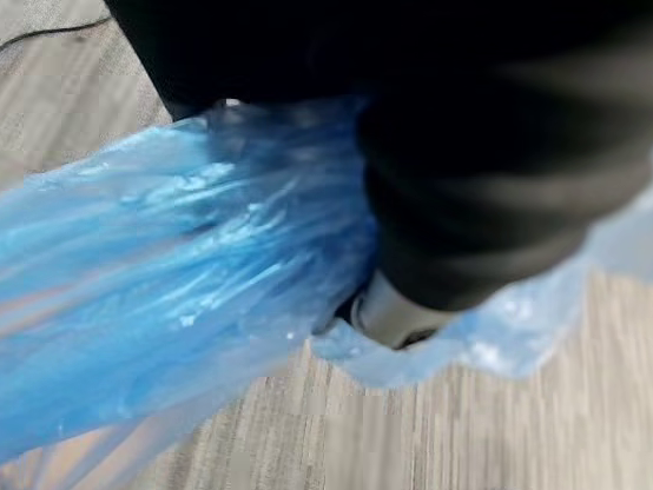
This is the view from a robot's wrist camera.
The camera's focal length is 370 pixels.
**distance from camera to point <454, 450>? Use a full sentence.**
Point <454, 450> appears at a camera distance of 113.8 cm.

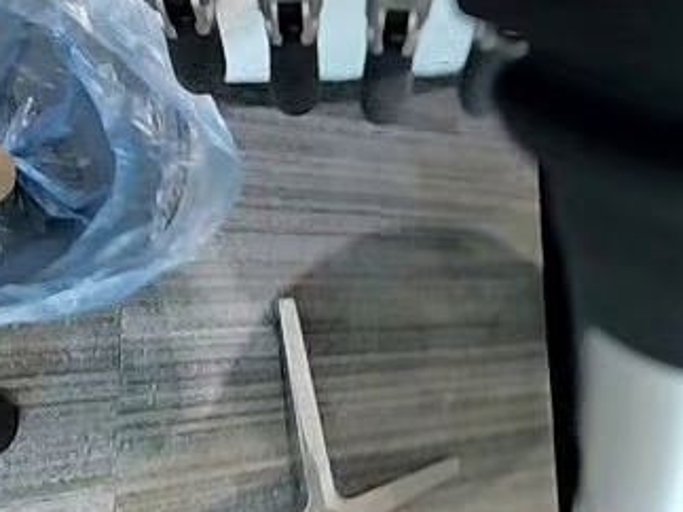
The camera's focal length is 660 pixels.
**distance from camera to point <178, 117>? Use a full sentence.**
Point <178, 117> appears at a camera distance of 43.1 cm.

